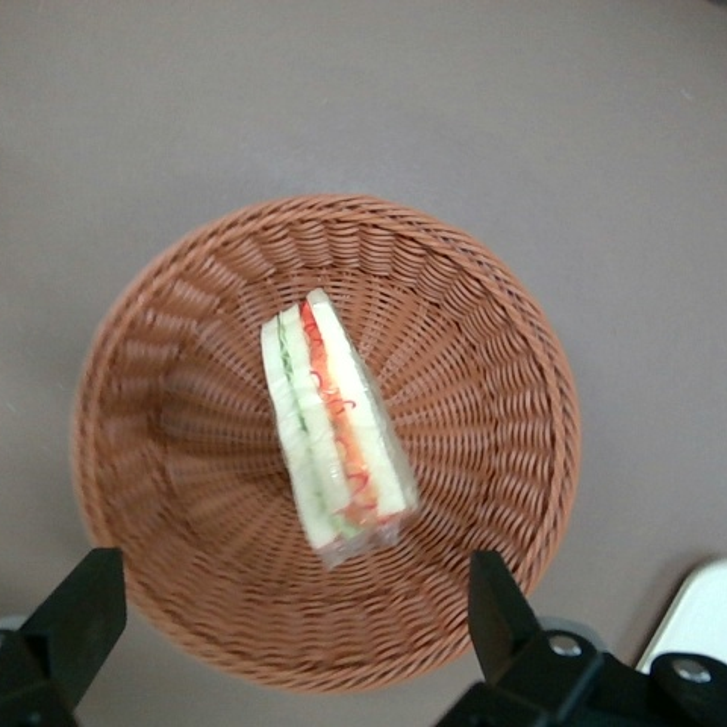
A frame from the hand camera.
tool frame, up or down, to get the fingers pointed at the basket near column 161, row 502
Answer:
down
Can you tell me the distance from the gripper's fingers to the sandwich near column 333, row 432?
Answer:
12 centimetres
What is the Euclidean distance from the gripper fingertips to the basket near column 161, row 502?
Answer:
24 centimetres
